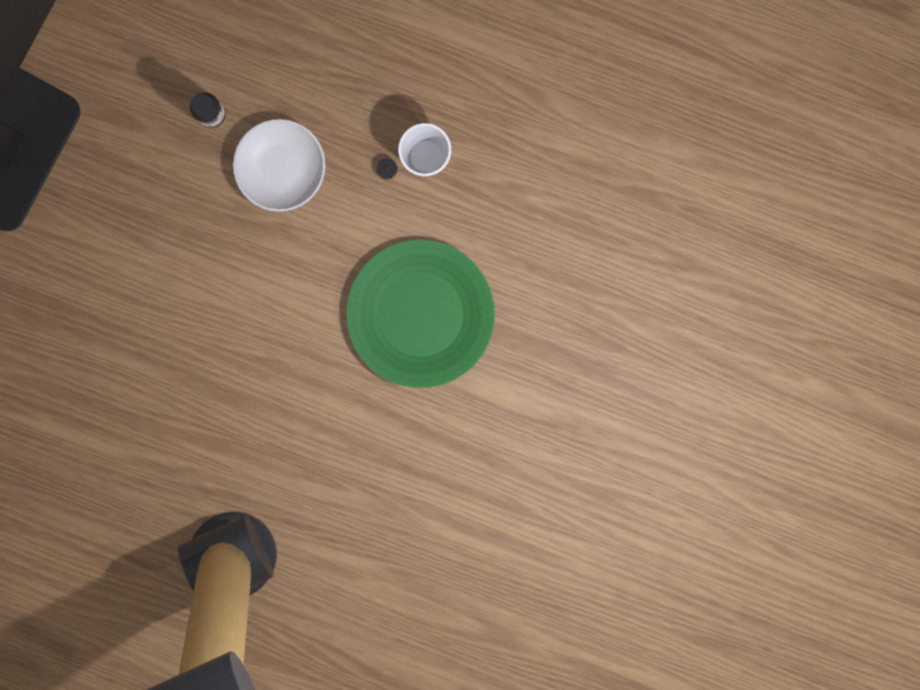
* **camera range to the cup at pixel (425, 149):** 2.82 m.
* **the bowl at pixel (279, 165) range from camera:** 2.82 m.
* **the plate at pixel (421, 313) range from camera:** 2.82 m.
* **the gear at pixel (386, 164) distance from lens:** 2.81 m.
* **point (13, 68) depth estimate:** 2.69 m.
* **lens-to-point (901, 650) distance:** 2.82 m.
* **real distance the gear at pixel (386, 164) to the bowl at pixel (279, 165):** 0.16 m.
